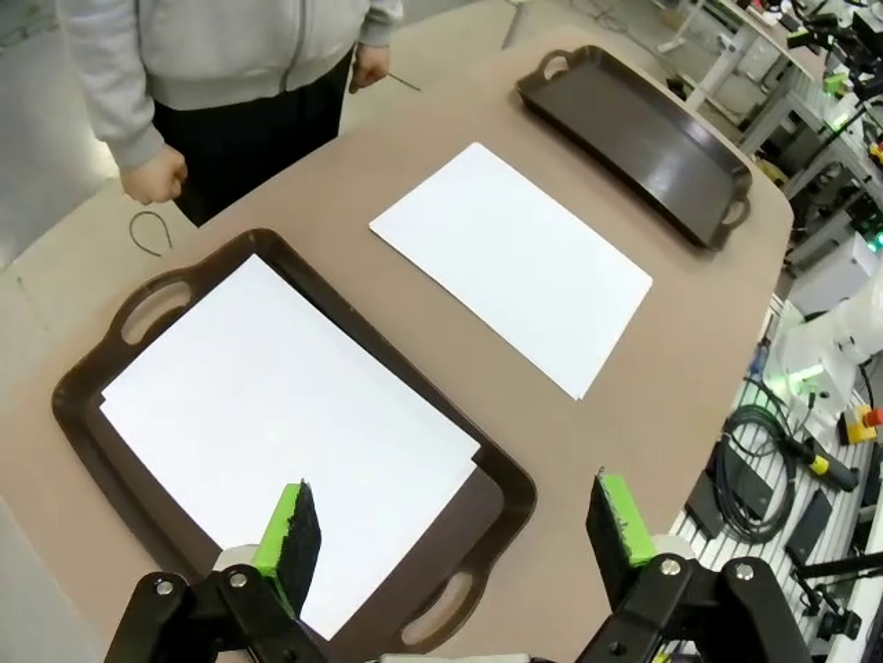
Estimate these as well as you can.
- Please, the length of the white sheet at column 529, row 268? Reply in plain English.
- It comes to about 11.7 inches.
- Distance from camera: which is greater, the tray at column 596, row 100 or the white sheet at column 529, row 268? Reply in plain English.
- The tray is farther.
